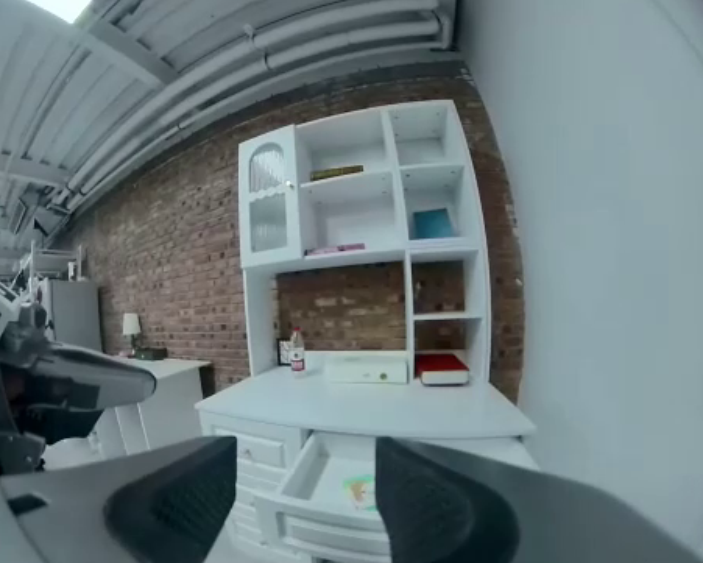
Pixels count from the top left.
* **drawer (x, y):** (318, 538)
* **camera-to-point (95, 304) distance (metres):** 1.53
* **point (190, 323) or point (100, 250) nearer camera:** point (190, 323)
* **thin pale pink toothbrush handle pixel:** not in the image
